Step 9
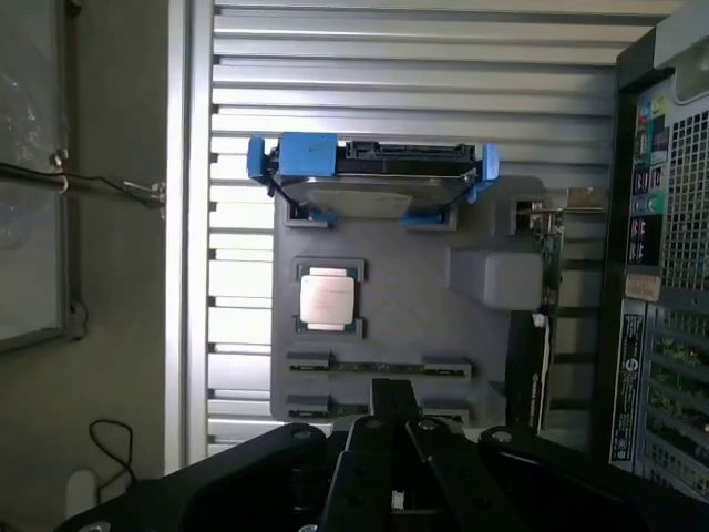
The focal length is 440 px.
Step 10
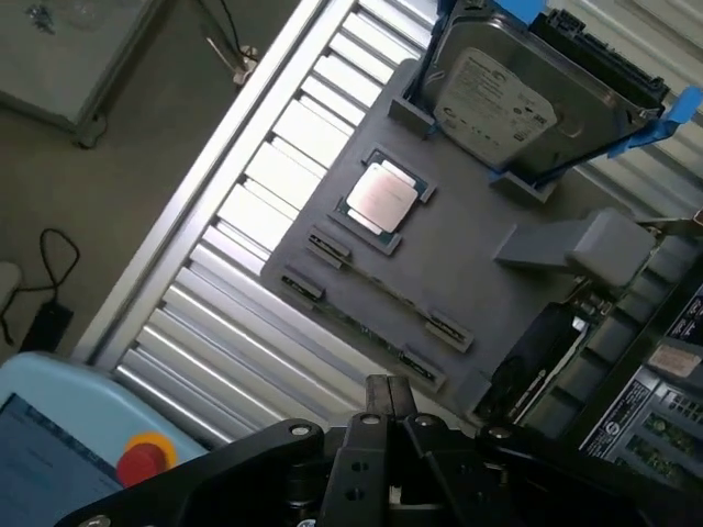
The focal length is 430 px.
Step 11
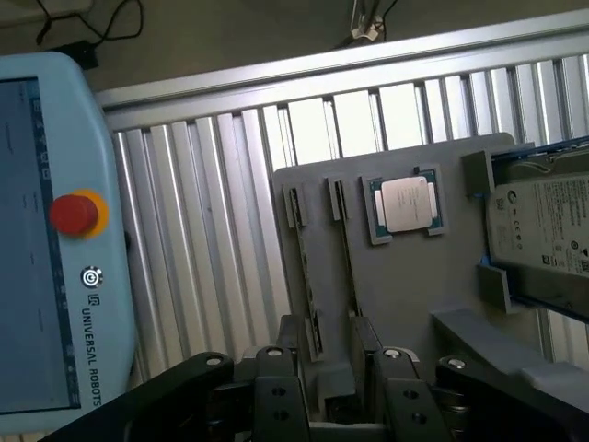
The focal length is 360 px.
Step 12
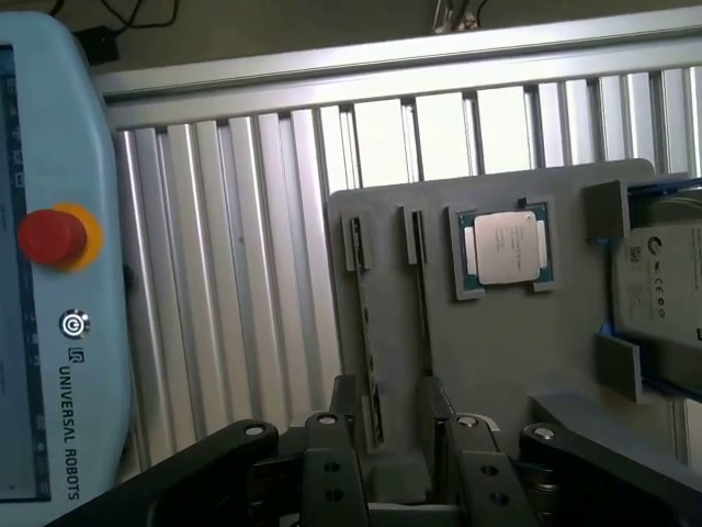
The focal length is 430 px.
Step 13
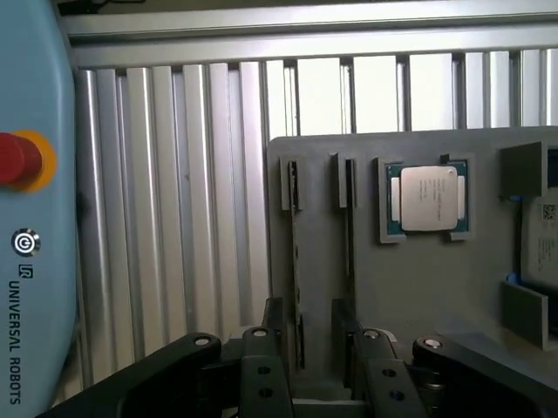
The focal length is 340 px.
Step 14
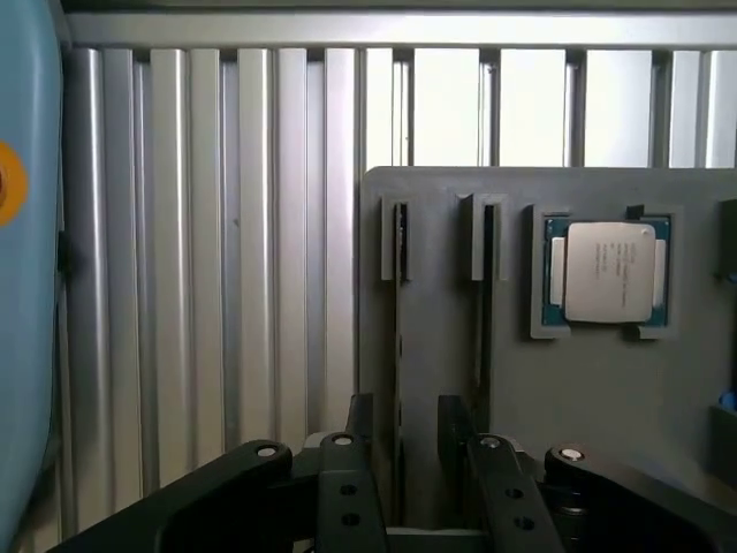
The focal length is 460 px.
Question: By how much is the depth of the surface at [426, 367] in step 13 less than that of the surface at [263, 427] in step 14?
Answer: 11 cm

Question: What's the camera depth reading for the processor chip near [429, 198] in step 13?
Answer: about 22 cm

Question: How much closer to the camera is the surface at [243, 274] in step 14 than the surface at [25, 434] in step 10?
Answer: 10 cm

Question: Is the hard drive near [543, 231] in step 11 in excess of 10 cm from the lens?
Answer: yep

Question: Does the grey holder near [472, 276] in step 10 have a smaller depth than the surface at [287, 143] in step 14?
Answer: nope

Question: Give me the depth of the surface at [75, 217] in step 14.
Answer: about 21 cm

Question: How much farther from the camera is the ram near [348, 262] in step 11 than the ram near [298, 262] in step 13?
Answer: 6 cm

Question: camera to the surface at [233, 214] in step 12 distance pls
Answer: about 28 cm

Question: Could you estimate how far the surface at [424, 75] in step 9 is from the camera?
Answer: about 36 cm

